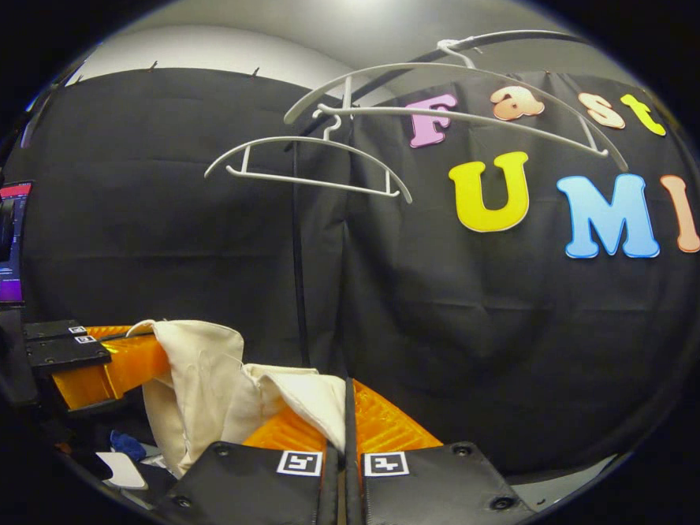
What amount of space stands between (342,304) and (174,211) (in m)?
0.797

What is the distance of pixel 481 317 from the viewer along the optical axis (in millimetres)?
699

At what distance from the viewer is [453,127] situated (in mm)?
851

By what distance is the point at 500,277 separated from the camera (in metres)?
0.684

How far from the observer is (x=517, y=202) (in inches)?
26.41

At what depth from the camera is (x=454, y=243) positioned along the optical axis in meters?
0.805

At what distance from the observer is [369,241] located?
3.407 ft

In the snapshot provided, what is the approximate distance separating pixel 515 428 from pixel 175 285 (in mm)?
1274

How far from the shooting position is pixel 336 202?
111.7cm

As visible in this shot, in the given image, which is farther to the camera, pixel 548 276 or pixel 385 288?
pixel 385 288

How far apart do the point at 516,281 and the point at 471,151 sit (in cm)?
56.0

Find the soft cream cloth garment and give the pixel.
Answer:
(208,387)

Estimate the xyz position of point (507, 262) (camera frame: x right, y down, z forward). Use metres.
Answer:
(0.489, -0.008, 0.677)

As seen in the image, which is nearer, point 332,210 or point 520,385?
point 520,385

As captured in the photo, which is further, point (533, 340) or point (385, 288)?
point (385, 288)

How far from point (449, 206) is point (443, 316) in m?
0.434

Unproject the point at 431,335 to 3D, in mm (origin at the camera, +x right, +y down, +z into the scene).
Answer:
(280, 279, 794)

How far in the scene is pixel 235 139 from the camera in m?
0.842
